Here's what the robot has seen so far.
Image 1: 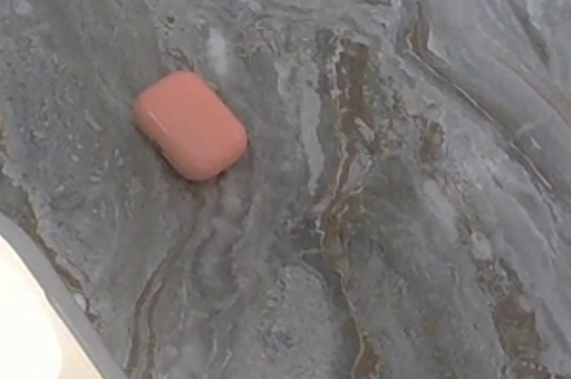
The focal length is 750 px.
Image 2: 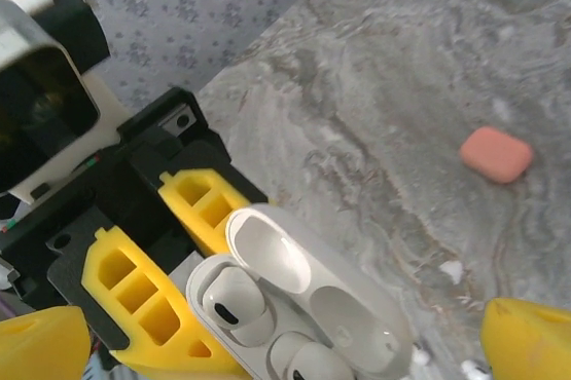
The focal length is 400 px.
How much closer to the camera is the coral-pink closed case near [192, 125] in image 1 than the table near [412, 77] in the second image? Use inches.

4.1

